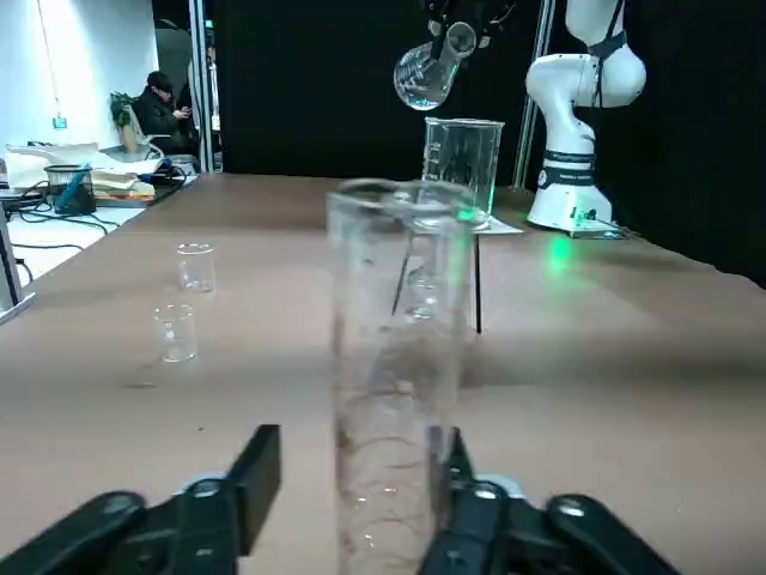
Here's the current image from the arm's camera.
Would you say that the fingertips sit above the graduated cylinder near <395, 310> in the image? no
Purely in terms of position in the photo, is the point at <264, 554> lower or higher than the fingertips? lower
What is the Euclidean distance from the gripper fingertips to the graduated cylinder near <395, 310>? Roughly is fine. 60 mm
